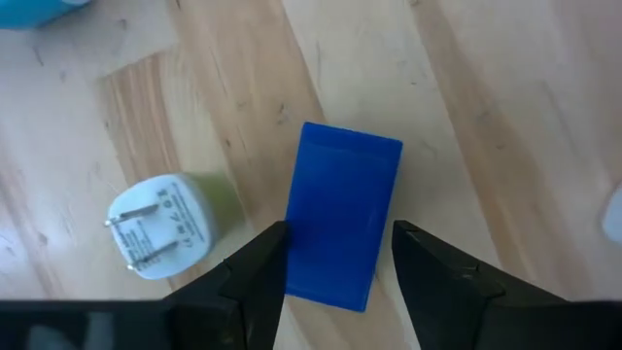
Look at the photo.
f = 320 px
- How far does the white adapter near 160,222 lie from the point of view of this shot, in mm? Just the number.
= 98
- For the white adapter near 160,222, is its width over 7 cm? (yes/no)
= no
